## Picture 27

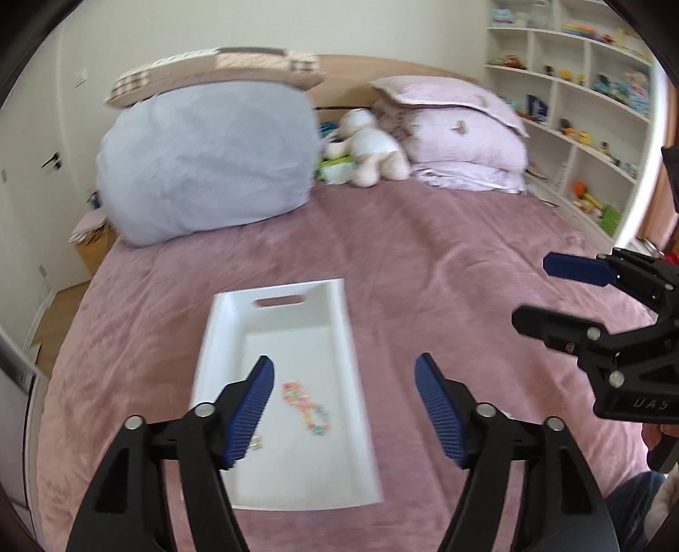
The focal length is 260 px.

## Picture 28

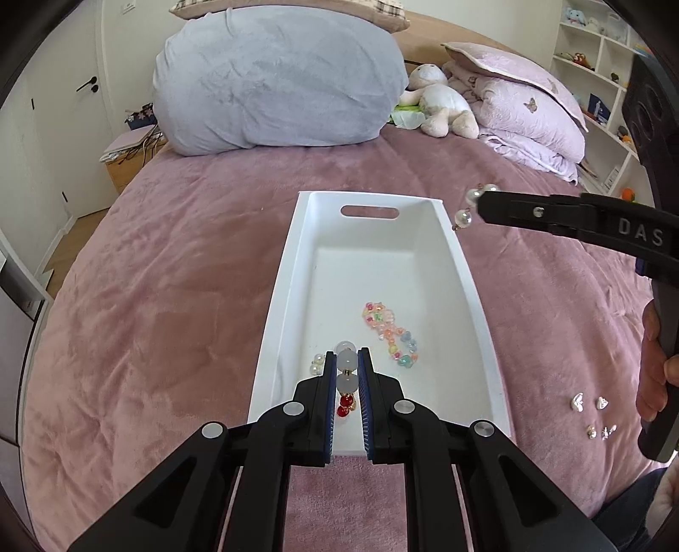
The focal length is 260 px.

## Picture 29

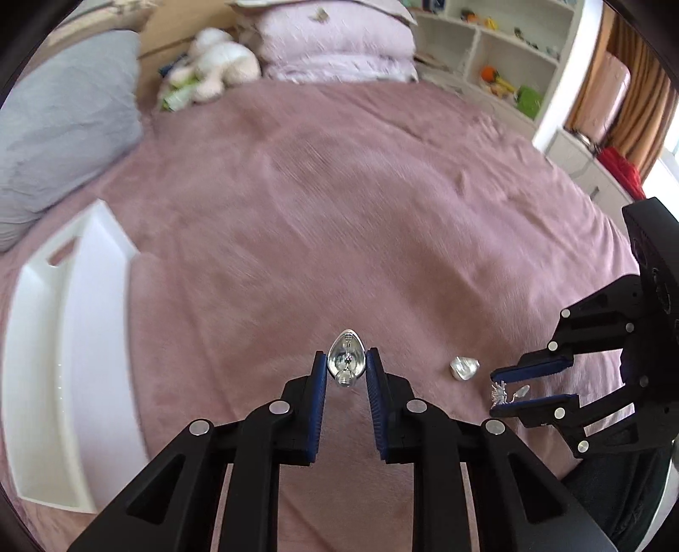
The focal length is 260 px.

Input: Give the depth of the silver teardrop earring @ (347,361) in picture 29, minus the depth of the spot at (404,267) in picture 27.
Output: -37.7 cm
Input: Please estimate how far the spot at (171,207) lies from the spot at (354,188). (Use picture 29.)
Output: 24.3 cm
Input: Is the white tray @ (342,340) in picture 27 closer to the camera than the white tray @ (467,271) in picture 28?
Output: no
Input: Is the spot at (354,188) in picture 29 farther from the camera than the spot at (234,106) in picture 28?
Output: no
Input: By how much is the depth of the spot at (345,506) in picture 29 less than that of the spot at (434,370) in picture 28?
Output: 12.5 cm
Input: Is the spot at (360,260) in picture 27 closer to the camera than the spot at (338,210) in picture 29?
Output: no
